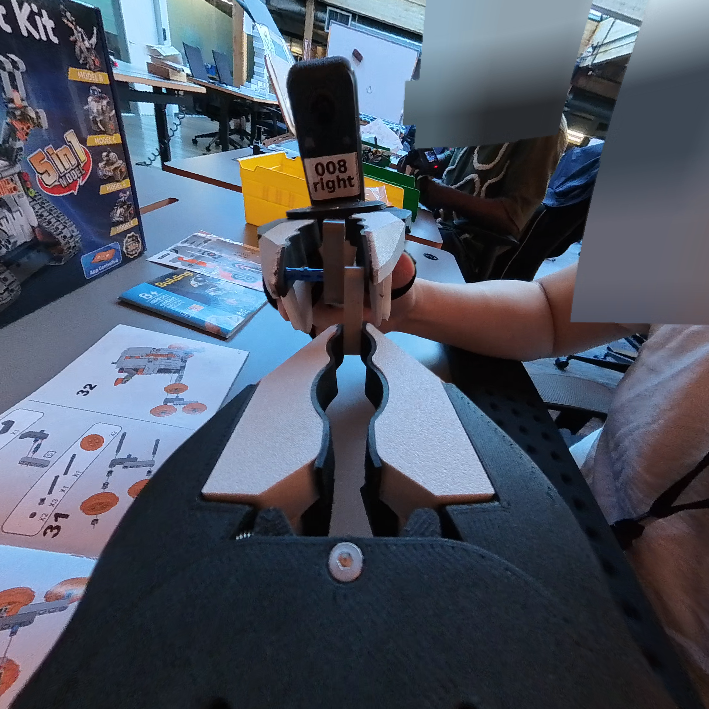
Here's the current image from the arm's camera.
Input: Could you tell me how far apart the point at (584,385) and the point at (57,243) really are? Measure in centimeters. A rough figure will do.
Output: 80 cm
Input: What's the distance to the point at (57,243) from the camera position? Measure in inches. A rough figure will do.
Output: 11 in
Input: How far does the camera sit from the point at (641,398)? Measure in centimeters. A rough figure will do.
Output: 27 cm
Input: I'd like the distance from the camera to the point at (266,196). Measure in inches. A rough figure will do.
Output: 21 in
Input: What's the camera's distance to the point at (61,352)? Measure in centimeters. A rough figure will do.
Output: 25 cm
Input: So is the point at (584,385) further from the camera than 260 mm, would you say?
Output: yep
